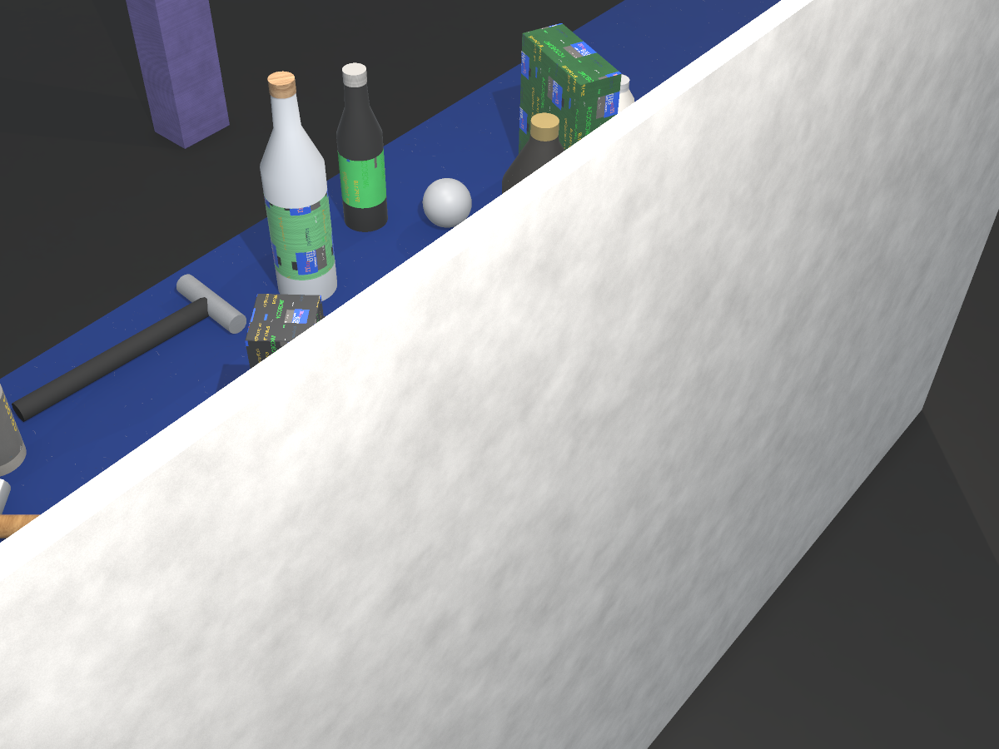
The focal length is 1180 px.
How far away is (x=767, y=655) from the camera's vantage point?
2.00 meters

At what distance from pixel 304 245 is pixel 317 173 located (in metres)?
0.10

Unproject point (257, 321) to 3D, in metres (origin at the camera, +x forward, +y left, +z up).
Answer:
(1.159, 0.238, 0.052)

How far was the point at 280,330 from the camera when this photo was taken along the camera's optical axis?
45.29 inches

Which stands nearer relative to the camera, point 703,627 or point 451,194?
point 451,194

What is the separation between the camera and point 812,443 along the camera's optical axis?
1779mm

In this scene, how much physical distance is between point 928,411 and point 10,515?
1837mm

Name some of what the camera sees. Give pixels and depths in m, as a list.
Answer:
- bottle (296, 199): 1.384 m

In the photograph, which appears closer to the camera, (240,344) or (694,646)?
(240,344)

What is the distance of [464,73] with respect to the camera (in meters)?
3.35

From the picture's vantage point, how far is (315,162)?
4.519 ft

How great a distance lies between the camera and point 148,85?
299.8cm

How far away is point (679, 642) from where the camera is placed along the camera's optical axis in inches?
67.29

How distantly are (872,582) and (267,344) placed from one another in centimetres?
137.7

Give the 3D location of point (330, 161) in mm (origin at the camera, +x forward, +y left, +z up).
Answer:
(3030, 434, 550)

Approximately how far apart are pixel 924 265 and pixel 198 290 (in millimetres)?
1087

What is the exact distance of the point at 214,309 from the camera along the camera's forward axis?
1453 mm

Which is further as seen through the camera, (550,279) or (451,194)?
(451,194)
